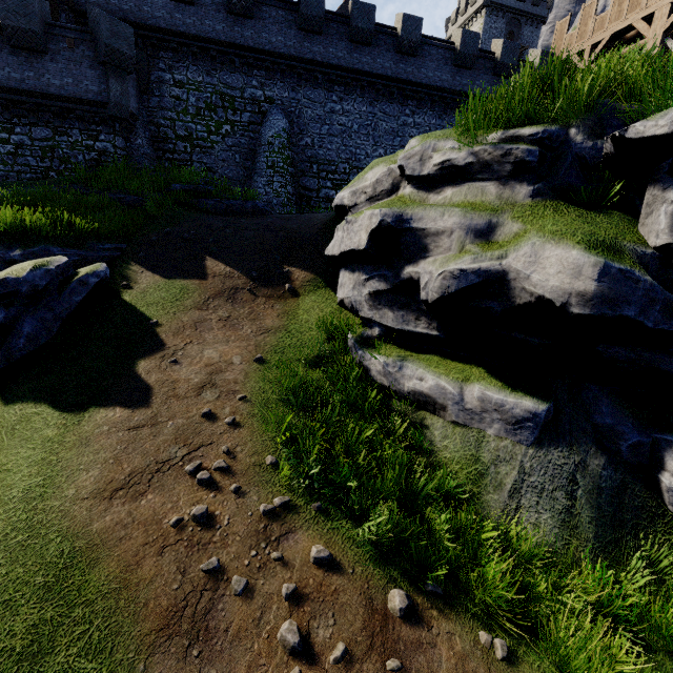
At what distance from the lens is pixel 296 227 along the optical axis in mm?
14469

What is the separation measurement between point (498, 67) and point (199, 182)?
20908 millimetres

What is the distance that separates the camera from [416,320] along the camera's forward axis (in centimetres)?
755

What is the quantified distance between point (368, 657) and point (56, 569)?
4.23 meters

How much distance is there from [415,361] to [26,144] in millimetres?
21149

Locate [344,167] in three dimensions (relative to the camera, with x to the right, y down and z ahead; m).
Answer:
(0.53, -11.28, 22.48)

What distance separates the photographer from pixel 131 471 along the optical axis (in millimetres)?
5727

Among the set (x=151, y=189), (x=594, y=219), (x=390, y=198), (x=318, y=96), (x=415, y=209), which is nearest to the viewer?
(x=594, y=219)

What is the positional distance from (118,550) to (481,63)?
3000 centimetres

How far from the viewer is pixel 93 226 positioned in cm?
1152

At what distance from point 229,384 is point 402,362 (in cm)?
406

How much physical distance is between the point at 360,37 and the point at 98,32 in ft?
44.4

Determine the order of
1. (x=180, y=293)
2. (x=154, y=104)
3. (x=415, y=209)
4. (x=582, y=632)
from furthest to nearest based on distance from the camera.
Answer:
(x=154, y=104) > (x=180, y=293) > (x=415, y=209) > (x=582, y=632)

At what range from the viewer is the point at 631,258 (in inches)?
200

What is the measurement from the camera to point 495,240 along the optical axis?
6.11m

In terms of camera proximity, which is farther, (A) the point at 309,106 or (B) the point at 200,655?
(A) the point at 309,106

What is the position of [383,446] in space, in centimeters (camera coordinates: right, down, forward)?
(95, 223, 684)

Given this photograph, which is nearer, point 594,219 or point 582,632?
point 582,632

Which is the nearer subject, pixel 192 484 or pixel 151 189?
pixel 192 484

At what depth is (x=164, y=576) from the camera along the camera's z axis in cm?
460

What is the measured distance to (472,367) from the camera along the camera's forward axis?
7047mm

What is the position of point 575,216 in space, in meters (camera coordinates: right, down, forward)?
(4.03, -2.03, 5.67)

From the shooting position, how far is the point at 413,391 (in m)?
7.49
